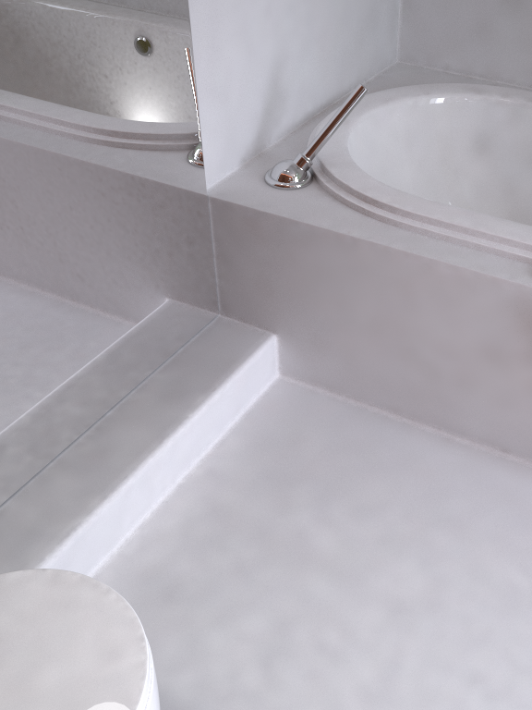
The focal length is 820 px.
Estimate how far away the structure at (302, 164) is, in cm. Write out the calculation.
Edge pixels: (267, 183), (366, 91)
Actual size ≈ 31.3 cm
Size in the image = sqrt((366 - 267)^2 + (183 - 91)^2) = 135 px
Depth = focal length * actual size / size in the image = 820 * 31.3 / 135 = 190.1 cm
